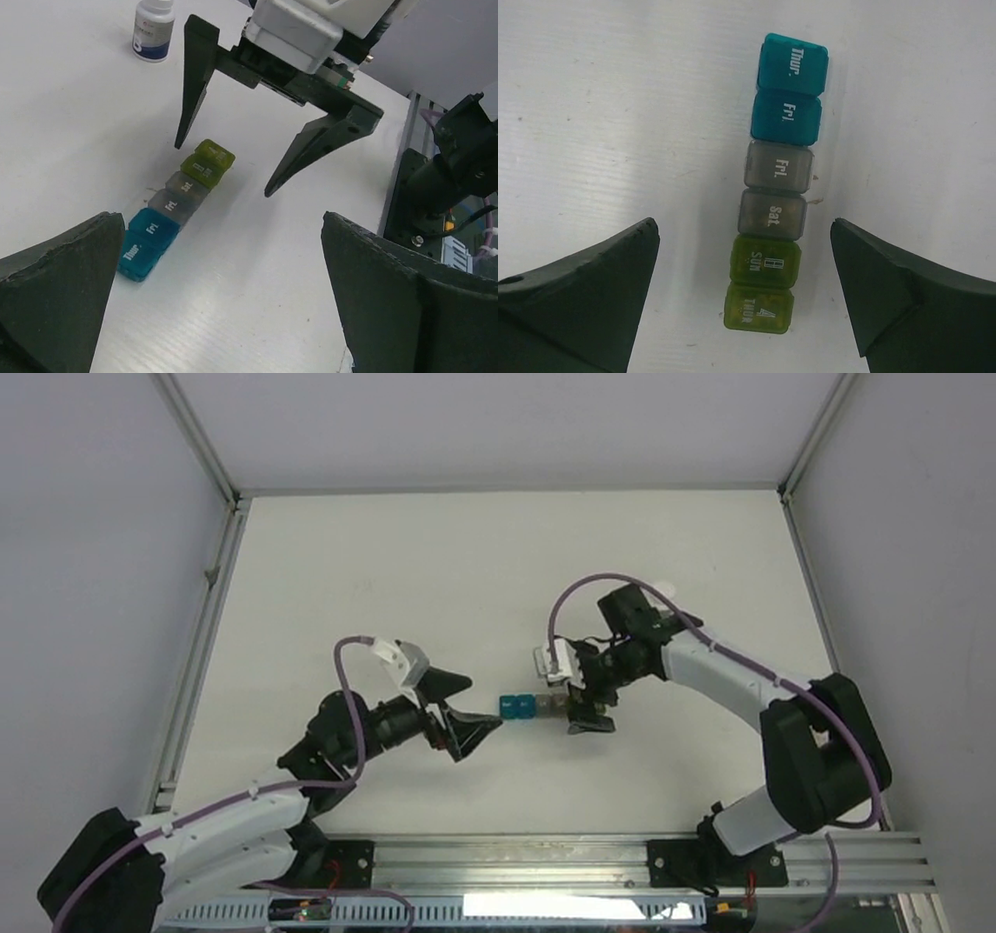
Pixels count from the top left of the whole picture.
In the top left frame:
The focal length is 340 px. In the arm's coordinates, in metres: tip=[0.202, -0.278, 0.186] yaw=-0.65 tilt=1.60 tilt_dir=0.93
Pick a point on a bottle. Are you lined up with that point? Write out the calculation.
Bottle: pixel (152, 24)
Spot straight below the gripper: (163, 333)
Error right in the picture: about -0.070 m
Error up in the picture: about 0.347 m
Picture right, in the arm's axes = (cos(yaw), sin(yaw)) = (cos(-0.65), sin(-0.65)) = (0.796, -0.605)
Picture up, in the arm's axes = (-sin(yaw), cos(yaw)) = (0.605, 0.796)
Move = error right * picture right + error up * picture up = -0.070 * (0.796, -0.605) + 0.347 * (0.605, 0.796) = (0.154, 0.319) m
New position = tip + move = (0.202, -0.278) + (0.154, 0.319) = (0.356, 0.041) m
Length of the move = sqrt(0.154^2 + 0.319^2) = 0.354 m
Lined up (within 0.02 m)? 0.354 >= 0.02, so no
